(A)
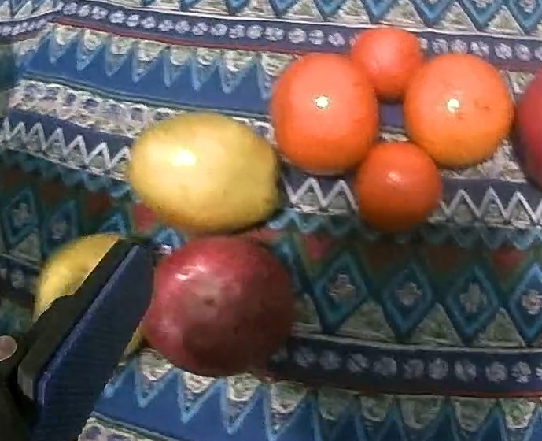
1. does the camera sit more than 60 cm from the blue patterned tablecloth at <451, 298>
No
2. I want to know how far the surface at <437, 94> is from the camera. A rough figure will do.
Roughly 24 cm
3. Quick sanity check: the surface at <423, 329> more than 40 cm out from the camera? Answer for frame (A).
No
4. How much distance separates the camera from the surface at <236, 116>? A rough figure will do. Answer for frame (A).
Roughly 31 cm
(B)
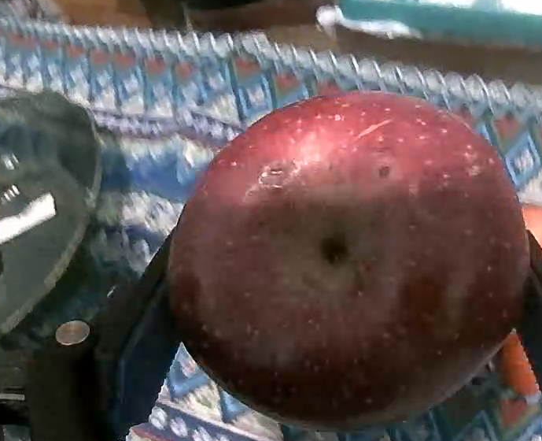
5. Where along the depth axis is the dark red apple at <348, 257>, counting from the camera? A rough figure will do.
Roughly 8 cm
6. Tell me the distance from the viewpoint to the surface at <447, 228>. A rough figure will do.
Roughly 7 cm
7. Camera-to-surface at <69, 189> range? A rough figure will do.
Roughly 39 cm
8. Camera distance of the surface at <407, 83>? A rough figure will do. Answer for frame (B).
Roughly 36 cm
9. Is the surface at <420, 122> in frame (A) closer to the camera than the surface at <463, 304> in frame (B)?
No
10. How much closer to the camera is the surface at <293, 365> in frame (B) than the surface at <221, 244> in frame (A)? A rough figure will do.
15 cm
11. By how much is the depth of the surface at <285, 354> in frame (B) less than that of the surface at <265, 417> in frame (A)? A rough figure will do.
16 cm
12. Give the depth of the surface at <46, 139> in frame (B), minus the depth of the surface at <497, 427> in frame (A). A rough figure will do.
20 cm
